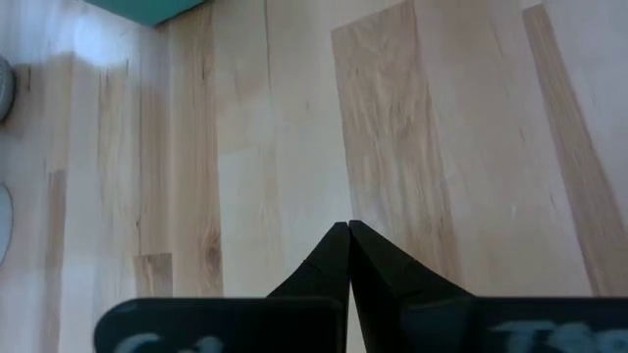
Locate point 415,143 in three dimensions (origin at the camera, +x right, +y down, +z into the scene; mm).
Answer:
(47, -18, 152)

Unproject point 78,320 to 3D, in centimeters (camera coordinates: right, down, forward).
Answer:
(-18.9, 11.2, 25.0)

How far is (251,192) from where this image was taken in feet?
0.629

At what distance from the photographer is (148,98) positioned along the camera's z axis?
0.807 feet

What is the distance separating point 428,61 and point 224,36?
0.460ft

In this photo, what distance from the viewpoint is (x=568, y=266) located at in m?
0.121

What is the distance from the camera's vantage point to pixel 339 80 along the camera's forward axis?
0.175 m

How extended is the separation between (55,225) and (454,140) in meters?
0.333

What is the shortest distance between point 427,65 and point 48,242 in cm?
34.2

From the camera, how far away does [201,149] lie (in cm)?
21.4

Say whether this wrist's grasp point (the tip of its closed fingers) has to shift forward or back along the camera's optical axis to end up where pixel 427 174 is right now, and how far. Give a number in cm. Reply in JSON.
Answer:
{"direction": "forward", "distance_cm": 3.9}

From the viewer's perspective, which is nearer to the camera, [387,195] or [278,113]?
[387,195]

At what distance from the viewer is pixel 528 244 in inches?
5.02

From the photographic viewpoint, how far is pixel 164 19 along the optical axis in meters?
0.237

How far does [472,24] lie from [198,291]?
0.699 feet

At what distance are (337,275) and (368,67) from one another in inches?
5.15

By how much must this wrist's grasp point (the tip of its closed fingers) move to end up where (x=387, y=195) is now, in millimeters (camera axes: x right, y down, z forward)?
(24, -12, 46)

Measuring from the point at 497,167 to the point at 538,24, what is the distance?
0.212 feet

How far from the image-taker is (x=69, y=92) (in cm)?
30.0

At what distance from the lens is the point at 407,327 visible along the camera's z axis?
54 millimetres

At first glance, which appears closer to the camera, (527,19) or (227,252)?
(527,19)

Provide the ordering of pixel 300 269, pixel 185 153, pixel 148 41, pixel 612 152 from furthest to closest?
pixel 148 41
pixel 185 153
pixel 612 152
pixel 300 269

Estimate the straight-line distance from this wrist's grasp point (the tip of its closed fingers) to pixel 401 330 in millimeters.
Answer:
53

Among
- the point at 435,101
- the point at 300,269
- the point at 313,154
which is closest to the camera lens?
the point at 300,269

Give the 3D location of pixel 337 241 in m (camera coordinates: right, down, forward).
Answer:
(0.005, 0.017, 0.087)

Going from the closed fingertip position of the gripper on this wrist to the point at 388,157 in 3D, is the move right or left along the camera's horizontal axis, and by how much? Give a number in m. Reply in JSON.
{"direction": "right", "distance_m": 0.025}

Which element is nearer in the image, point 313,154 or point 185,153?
point 313,154
